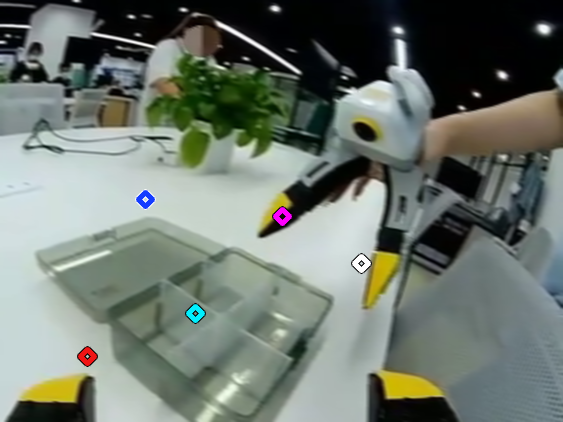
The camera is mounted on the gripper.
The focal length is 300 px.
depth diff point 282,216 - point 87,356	5.2 in.
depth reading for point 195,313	7.7 in.
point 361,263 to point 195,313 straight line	13.9 in.
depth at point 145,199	18.1 in.
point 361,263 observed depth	19.2 in.
